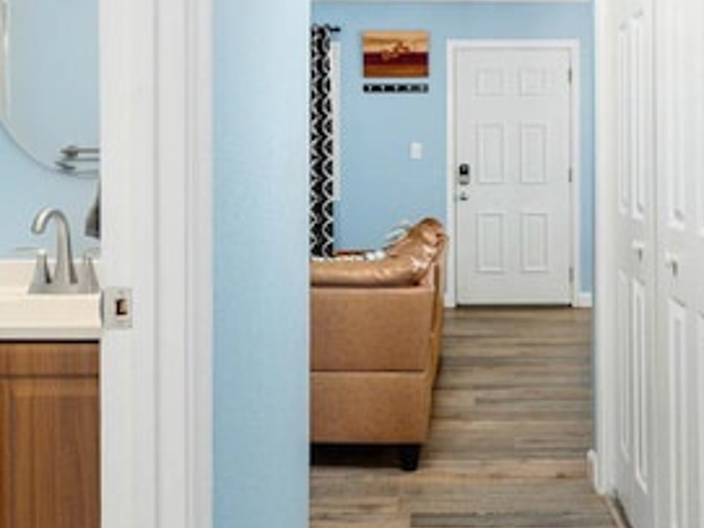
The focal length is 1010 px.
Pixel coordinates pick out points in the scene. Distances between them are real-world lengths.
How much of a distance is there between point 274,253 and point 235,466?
0.53 metres

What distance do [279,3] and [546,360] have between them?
405cm

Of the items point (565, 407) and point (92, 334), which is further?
point (565, 407)

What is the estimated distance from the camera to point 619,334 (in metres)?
3.37

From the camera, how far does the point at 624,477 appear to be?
3283 millimetres

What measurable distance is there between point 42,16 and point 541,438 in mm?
2672

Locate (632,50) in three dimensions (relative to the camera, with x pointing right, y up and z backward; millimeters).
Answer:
(873, 664, -3034)

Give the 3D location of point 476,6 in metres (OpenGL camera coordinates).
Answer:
(0.99, 2.05, -7.87)

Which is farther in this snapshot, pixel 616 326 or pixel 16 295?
pixel 616 326

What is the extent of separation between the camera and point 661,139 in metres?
2.66

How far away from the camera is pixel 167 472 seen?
1429 millimetres

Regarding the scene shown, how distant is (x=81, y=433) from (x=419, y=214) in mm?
6290

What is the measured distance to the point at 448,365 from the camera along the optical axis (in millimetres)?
5821

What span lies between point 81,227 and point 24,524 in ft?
2.77

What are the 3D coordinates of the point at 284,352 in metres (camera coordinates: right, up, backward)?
(-0.15, -0.20, -2.29)

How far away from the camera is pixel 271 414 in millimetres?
2124

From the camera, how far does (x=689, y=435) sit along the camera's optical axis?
241 centimetres

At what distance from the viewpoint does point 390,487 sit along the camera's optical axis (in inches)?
146

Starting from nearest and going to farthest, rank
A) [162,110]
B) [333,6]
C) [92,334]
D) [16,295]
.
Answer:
[162,110]
[92,334]
[16,295]
[333,6]

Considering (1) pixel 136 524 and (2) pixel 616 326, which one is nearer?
(1) pixel 136 524

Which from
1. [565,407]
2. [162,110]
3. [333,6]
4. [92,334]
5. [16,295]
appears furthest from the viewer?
[333,6]

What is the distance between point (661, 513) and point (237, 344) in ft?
4.87

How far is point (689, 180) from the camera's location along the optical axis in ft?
7.70
